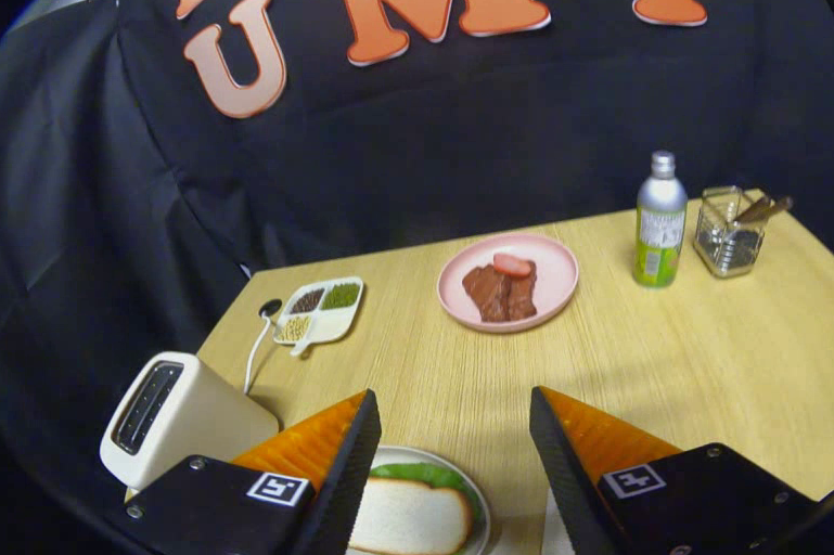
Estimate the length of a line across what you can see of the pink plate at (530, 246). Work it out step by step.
True size ~ 20.1 cm
Opposite edges: (437, 282), (576, 282)
Apparent size = 576 - 437 = 139 px
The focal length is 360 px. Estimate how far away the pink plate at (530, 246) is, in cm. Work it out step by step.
Distance = focal length * true size / apparent size = 360 * 20.1 / 139 = 52.1 cm
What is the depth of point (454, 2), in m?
0.435
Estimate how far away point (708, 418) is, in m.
0.233
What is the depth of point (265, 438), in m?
0.316
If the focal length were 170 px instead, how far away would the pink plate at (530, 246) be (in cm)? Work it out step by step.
Distance = focal length * true size / apparent size = 170 * 20.1 / 139 = 24.6 cm
